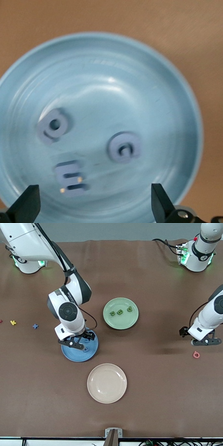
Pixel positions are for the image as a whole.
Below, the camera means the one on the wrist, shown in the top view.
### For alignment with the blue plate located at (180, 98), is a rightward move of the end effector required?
yes

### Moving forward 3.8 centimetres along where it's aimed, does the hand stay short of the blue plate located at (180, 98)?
no

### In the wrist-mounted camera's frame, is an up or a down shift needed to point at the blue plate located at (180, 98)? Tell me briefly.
Go up to aim at the blue plate located at (180, 98).

